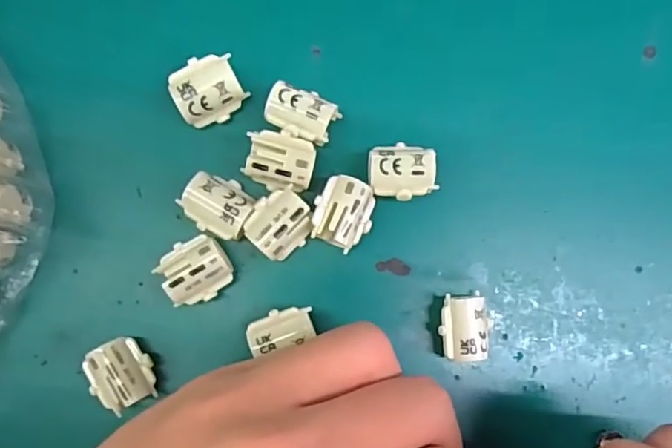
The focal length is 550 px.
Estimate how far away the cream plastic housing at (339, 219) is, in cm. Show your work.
Opposite edges: (359, 179), (327, 243)
True size ≈ 2.4 cm
Size in pixels = √((359 - 327)² + (243 - 179)²) = 72 px
Depth = focal length · true size / size in pixels = 550 · 2.4 / 72 = 18.3 cm
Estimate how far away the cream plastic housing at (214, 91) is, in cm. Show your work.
Opposite edges: (191, 57), (223, 123)
True size ≈ 2.4 cm
Size in pixels = √((223 - 191)² + (123 - 57)²) = 73 px
Depth = focal length · true size / size in pixels = 550 · 2.4 / 73 = 18.1 cm
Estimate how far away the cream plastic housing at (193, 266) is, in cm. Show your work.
Opposite edges: (164, 292), (224, 252)
True size ≈ 2.4 cm
Size in pixels = √((224 - 164)² + (292 - 252)²) = 72 px
Depth = focal length · true size / size in pixels = 550 · 2.4 / 72 = 18.3 cm
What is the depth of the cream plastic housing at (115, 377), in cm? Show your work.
Opposite edges: (103, 344), (136, 403)
True size ≈ 2.3 cm
Size in pixels = √((136 - 103)² + (403 - 344)²) = 68 px
Depth = focal length · true size / size in pixels = 550 · 2.3 / 68 = 18.6 cm
